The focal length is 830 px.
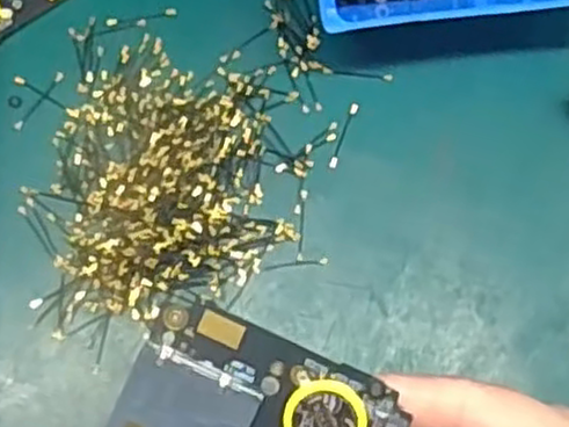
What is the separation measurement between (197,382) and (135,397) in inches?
0.61

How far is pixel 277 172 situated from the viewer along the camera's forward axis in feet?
1.03

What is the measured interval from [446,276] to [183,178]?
104 mm

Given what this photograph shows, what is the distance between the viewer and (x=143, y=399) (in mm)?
206

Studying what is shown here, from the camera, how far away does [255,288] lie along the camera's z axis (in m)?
0.30

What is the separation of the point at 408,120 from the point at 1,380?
17.6 cm

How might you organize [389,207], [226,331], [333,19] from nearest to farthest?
[226,331], [333,19], [389,207]

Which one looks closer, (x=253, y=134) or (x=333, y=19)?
(x=333, y=19)

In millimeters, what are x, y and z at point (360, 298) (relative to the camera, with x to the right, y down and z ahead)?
(28, 31, 305)

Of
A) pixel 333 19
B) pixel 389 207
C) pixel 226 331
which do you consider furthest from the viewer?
pixel 389 207

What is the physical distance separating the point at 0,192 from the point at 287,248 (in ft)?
0.35

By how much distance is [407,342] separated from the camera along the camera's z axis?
0.30m

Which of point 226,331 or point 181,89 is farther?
point 181,89

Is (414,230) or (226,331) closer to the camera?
(226,331)

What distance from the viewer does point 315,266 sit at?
307 millimetres

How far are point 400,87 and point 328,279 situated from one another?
0.08m

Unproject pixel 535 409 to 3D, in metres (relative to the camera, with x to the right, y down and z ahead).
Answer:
(0.064, 0.049, 0.208)

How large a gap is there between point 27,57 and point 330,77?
117 mm

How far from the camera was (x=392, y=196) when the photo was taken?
1.033 feet

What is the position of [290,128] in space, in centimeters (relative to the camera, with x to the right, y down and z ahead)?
(0.2, -3.3, 31.8)

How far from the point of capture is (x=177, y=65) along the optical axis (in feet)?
1.06

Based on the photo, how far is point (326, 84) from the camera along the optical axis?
32.3 centimetres

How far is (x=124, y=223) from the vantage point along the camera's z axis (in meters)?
0.31
